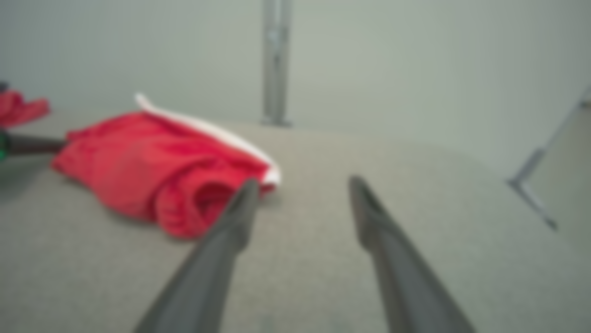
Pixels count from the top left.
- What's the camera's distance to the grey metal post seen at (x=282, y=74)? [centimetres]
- The depth is 63.1 centimetres.
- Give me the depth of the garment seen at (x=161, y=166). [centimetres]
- I'd say 18.4 centimetres.
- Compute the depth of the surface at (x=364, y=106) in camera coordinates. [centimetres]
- Somewhere near 65.2 centimetres.
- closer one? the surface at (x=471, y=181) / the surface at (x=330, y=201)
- The surface at (x=330, y=201) is closest.
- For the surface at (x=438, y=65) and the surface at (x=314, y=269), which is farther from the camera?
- My answer is the surface at (x=438, y=65).
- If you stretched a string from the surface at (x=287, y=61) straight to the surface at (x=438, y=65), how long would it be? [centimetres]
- The distance is about 39.6 centimetres.
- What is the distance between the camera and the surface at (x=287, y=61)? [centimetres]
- It's 61.5 centimetres away.
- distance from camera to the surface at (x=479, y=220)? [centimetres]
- Around 26.6 centimetres.
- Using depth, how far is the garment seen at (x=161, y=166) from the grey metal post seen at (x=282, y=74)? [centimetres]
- Approximately 52.0 centimetres.
